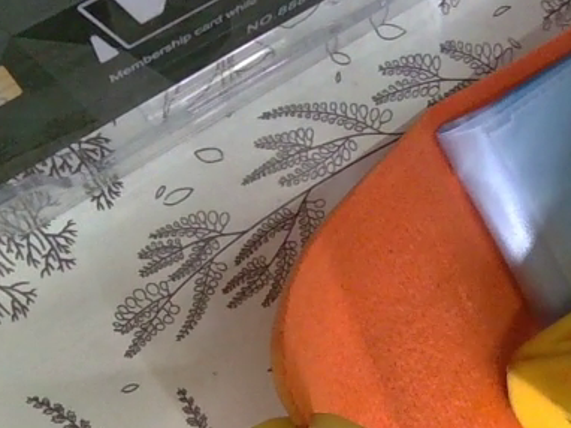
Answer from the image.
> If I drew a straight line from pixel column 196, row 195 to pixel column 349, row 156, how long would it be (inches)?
Approx. 1.3 in
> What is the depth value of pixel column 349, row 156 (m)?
Approx. 0.126 m
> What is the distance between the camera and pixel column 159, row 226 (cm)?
Approx. 11.6 cm
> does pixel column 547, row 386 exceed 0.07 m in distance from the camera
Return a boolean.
True
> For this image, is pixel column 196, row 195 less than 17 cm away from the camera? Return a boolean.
True
